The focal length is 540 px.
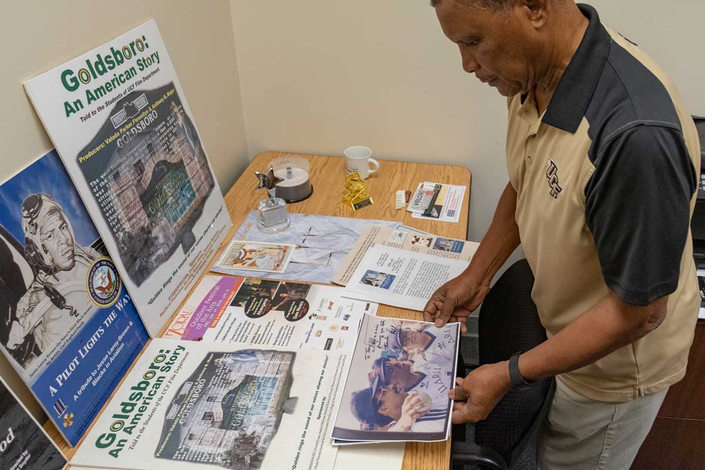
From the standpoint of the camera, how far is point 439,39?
1702mm

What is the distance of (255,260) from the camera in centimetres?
142

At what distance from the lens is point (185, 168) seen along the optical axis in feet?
4.39

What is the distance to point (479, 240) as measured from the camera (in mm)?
2102

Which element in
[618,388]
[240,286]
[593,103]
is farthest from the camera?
[240,286]

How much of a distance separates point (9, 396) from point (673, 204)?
3.27 ft

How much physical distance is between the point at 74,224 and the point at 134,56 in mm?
413

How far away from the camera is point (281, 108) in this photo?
6.33ft

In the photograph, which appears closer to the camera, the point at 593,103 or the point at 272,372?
the point at 593,103

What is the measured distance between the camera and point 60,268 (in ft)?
3.16

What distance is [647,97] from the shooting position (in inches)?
30.7

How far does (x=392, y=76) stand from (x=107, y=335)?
47.2 inches

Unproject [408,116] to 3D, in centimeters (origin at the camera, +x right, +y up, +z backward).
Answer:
(19, 41, -187)

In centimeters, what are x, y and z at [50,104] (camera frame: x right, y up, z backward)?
(-53, 23, -96)

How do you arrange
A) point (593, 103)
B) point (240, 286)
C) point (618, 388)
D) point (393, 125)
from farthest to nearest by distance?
point (393, 125) → point (240, 286) → point (618, 388) → point (593, 103)

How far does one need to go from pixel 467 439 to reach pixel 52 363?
1.23m

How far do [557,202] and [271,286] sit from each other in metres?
0.70

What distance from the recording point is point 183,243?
131 centimetres

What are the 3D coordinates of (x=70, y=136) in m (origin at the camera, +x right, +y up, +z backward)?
(-0.52, 0.18, -0.99)

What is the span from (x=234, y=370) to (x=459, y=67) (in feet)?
3.89

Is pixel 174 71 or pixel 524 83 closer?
pixel 524 83

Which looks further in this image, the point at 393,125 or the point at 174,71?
the point at 393,125

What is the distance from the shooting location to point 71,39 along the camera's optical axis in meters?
1.04
